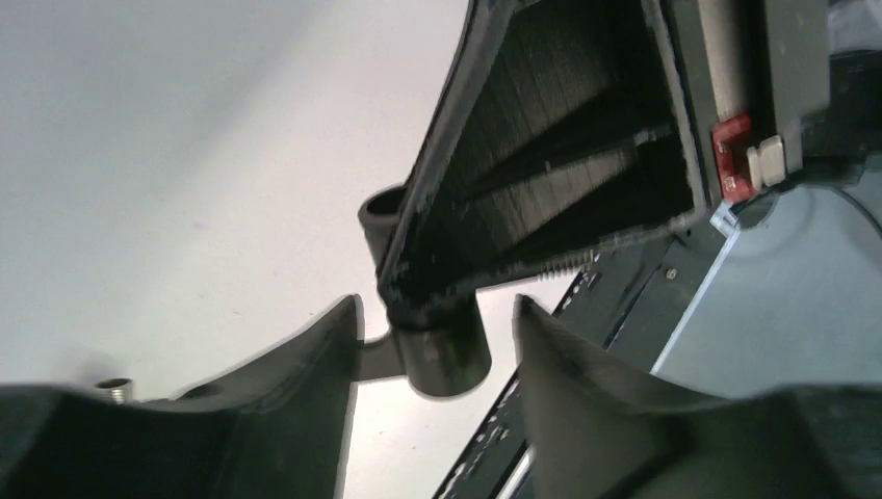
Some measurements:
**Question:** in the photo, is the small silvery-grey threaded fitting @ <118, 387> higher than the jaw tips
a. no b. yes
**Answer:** a

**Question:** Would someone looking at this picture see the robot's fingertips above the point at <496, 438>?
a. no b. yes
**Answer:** b

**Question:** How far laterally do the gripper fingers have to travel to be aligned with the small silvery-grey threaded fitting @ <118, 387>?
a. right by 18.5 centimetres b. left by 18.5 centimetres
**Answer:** b

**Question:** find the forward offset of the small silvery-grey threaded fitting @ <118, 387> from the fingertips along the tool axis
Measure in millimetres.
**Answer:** 20 millimetres.

